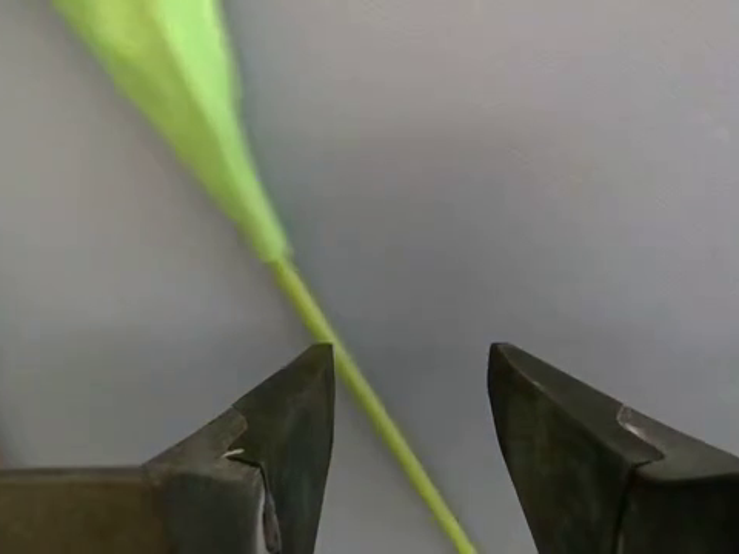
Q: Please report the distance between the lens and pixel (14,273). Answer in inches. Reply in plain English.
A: Measured from the camera, pixel (14,273) is 5.3 in away.
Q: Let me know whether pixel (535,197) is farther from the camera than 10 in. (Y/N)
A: N.
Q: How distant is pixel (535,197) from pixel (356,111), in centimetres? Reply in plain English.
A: The actual distance between pixel (356,111) and pixel (535,197) is close to 4.7 cm.
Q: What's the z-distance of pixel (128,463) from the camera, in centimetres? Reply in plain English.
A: The distance from the camera to pixel (128,463) is 16.1 cm.
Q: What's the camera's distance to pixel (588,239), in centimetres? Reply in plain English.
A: In this image, the depth of pixel (588,239) is roughly 12.5 cm.
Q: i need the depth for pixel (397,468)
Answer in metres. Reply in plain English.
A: Pixel (397,468) has a depth from the camera of 0.158 m.
